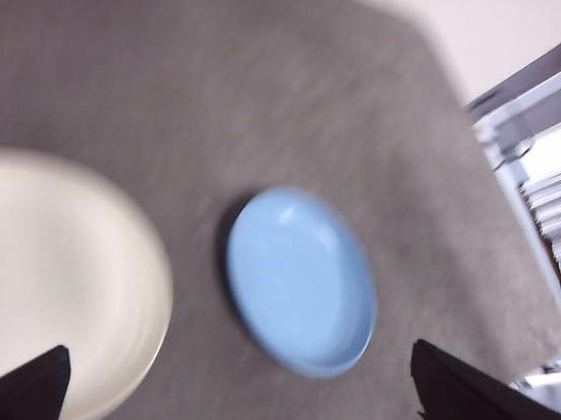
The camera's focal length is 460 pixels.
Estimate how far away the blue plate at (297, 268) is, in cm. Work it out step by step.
Real size ≈ 20.0 cm
Edge pixels: (257, 194), (345, 369)
Size in the image = sqrt((345 - 257)^2 + (369 - 194)^2) = 196 px
Distance = focal length * real size / size in the image = 460 * 20.0 / 196 = 46.9 cm
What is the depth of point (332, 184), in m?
0.611
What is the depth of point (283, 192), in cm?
50.1
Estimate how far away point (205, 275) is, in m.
0.434
